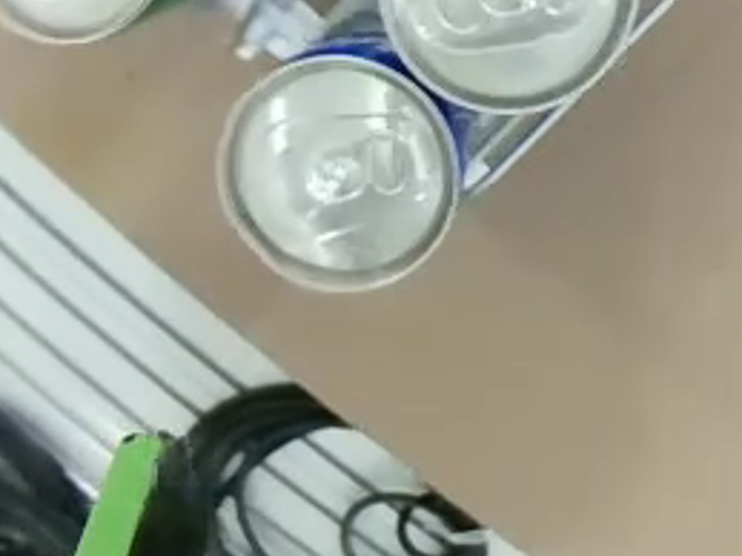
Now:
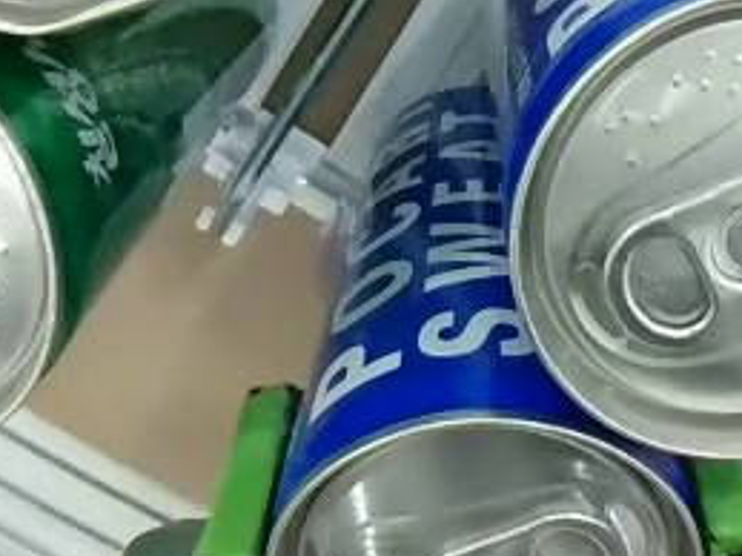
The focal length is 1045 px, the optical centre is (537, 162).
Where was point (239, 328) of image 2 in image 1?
hidden
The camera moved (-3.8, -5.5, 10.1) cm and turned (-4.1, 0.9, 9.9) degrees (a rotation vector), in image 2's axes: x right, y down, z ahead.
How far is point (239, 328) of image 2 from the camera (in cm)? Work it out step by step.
Same point in image 1: hidden, so can't triangulate
Estimated depth ≈ 25.6 cm
